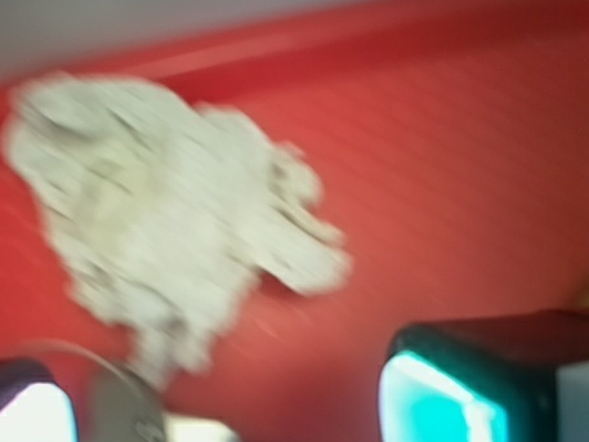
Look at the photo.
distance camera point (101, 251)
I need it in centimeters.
Approx. 9.3 cm
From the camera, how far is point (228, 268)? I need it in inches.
Approx. 4.0 in
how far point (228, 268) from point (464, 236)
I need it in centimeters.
Approx. 8.2 cm
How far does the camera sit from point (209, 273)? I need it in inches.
Approx. 3.8 in
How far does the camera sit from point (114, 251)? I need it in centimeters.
Approx. 9.1 cm
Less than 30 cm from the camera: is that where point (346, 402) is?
Yes
